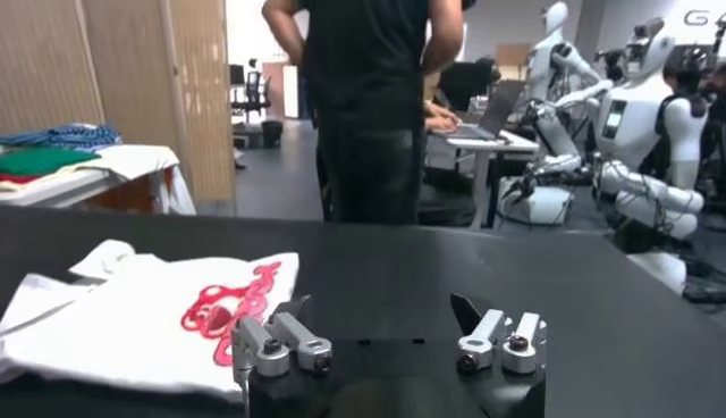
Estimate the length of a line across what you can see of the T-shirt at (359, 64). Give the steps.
Actual size ~ 34.1 cm
Edge pixels: (303, 64), (420, 64)
Apparent size = 420 - 303 = 117 px
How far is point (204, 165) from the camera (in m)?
2.62
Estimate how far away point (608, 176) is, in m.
1.32
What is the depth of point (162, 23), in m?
1.98
